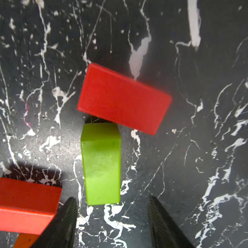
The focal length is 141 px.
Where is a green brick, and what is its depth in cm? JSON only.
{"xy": [102, 164], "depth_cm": 10.7}
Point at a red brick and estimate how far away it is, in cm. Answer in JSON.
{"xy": [123, 99], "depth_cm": 9.1}
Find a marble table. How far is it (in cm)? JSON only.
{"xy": [222, 149], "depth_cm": 15.1}
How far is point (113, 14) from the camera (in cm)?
9.8
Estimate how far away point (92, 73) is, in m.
0.083
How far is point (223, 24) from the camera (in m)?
0.106
